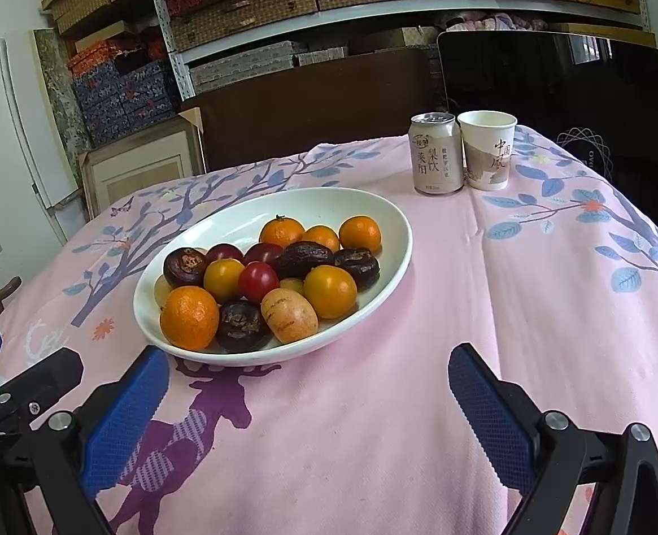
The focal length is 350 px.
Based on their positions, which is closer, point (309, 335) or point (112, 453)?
point (112, 453)

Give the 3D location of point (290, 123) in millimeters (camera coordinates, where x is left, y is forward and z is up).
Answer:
(131, 1124, 496)

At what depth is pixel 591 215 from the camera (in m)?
0.275

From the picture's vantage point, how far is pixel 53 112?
1069 mm

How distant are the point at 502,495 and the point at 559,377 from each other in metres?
0.084

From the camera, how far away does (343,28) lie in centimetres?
107.7

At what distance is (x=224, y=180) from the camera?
1.902ft

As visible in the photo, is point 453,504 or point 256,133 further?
point 256,133

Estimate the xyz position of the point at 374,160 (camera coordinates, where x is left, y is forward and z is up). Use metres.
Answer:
(-0.072, 0.524, 0.167)

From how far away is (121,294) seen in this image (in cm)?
35.5

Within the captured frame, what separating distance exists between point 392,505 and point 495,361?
111 millimetres

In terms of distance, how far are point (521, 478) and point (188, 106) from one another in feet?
4.504

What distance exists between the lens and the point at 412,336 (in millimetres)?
240

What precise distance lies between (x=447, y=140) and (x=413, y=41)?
0.903 meters

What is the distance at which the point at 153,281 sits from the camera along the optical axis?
0.314m

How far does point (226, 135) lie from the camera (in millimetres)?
1163

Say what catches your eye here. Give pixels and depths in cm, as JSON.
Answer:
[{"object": "paper cup", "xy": [487, 150], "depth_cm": 35.1}, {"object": "can", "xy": [438, 153], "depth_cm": 37.1}]

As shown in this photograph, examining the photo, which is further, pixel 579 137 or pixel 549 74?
pixel 579 137
